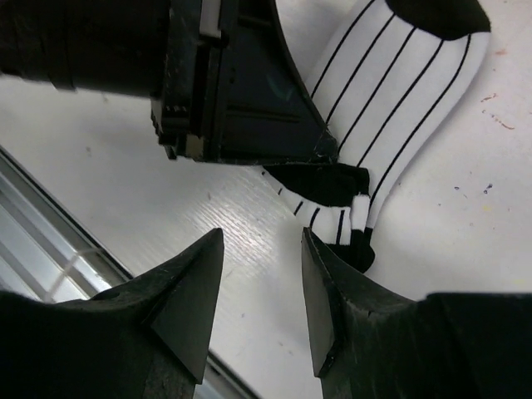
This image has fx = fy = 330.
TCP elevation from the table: 5.7cm
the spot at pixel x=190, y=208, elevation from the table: 0.0cm
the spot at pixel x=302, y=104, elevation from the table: 3.8cm
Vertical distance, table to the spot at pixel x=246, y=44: 7.3cm
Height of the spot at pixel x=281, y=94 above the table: 4.9cm
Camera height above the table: 20.3cm
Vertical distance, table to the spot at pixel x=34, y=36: 11.9cm
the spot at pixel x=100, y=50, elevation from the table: 10.7cm
